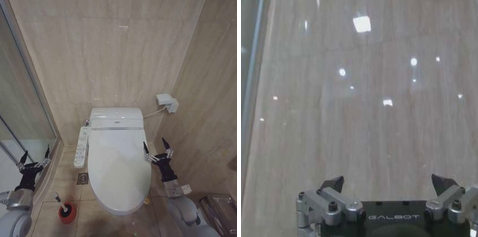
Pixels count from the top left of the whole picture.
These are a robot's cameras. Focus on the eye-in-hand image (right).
The spot at pixel (261,70) farther than the spot at pixel (433,73) by?
(A) 1.238 m
(B) 0.278 m
(C) 0.586 m
(D) 0.131 m
(B) 0.278 m
Camera-to-spot at pixel (280,160) range?
(A) 0.414 m
(B) 0.770 m
(C) 0.120 m
(D) 0.223 m
(B) 0.770 m
From where this photo was taken, how far away is the spot at pixel (384,59)?
(A) 1.614 m
(B) 3.516 m
(C) 0.741 m
(D) 0.340 m
(C) 0.741 m
the depth at the spot at pixel (343,67)?
(A) 0.795 m
(B) 0.392 m
(A) 0.795 m
How far from the camera would you say the spot at pixel (343,126) is?
(A) 1.138 m
(B) 0.722 m
(B) 0.722 m
